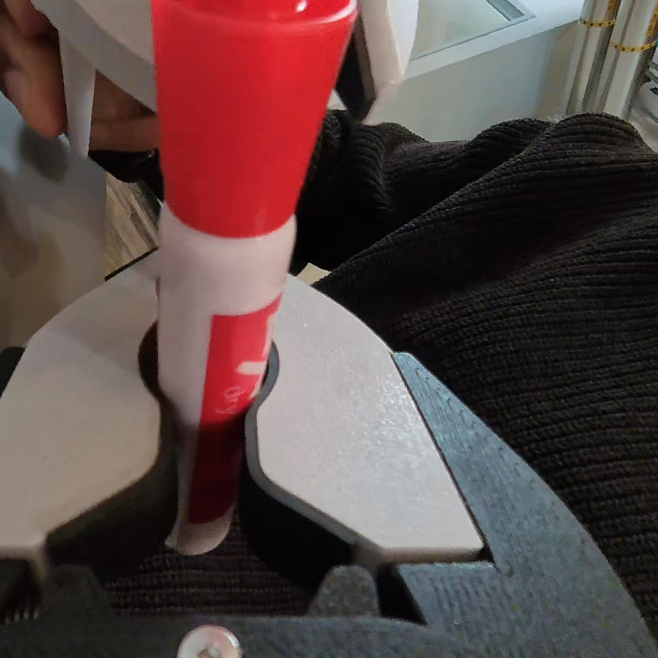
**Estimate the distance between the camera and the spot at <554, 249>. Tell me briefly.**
Around 30.8 cm.

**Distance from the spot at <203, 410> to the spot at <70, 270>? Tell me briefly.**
It comes to 15.9 cm.

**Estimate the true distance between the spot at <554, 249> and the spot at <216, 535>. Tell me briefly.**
Just about 25.3 cm.

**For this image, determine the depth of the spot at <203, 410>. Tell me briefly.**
8.2 cm, roughly.

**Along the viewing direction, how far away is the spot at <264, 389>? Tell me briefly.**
That's 8.7 cm.

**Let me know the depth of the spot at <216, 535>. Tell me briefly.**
That's 11.2 cm.

